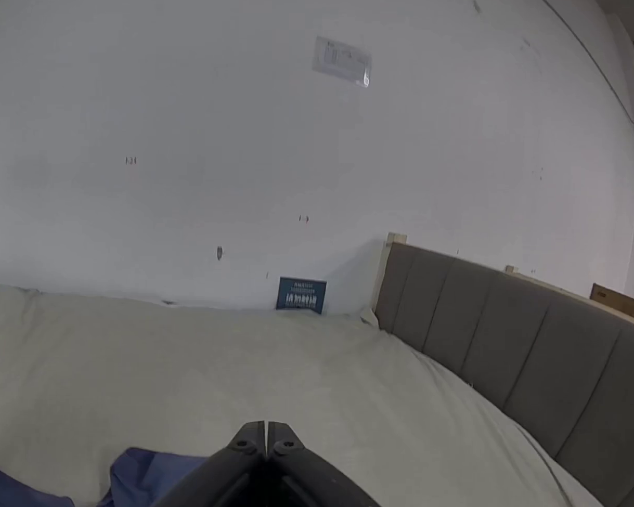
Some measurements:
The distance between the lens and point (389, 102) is 1.07 m.
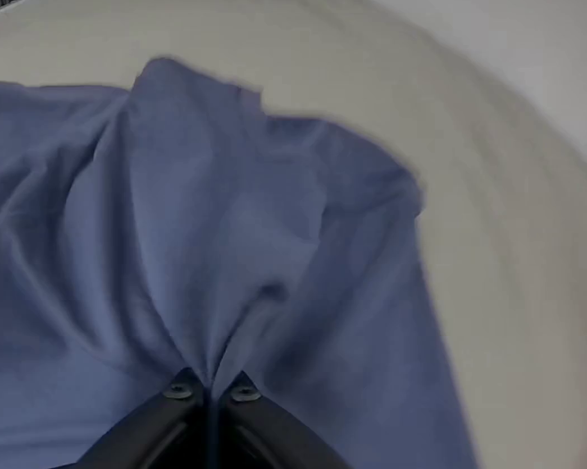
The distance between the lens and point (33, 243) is 0.12 m.
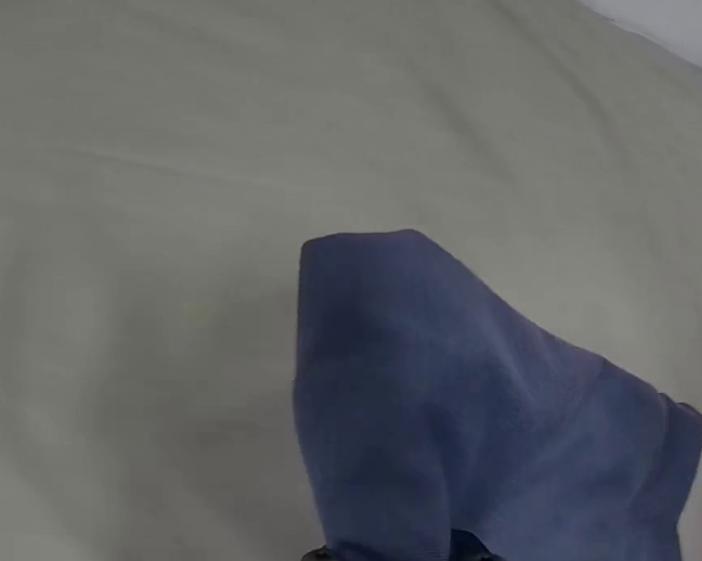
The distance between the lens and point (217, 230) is 0.24 m.
